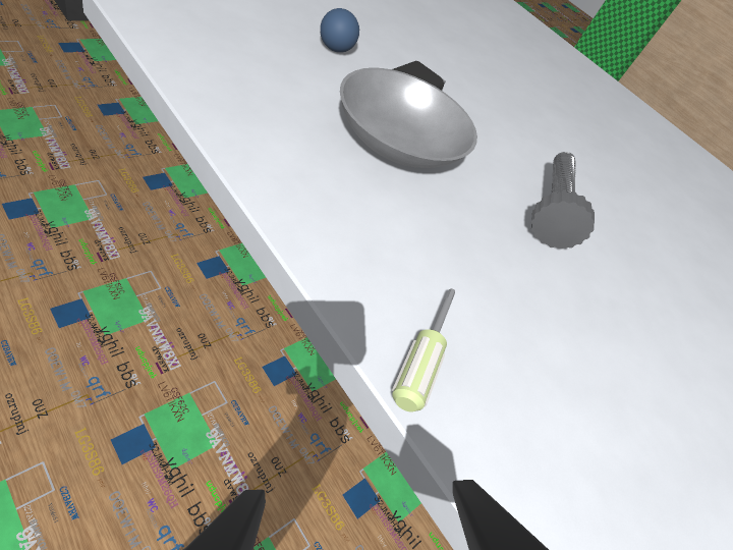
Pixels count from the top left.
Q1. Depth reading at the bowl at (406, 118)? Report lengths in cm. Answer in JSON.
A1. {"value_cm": 45.5}

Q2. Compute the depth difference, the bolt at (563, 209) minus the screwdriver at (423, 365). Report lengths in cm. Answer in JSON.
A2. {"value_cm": 11.2}

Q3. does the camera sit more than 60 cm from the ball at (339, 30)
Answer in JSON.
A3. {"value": false}

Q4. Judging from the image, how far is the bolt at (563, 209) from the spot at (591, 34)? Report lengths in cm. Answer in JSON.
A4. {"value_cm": 241.6}

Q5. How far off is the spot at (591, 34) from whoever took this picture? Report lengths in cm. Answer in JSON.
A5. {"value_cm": 232.7}

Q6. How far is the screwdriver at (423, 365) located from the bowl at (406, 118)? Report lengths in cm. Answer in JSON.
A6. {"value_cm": 27.0}

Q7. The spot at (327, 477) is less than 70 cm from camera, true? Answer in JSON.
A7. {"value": false}

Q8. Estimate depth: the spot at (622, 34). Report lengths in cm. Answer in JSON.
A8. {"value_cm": 223.0}

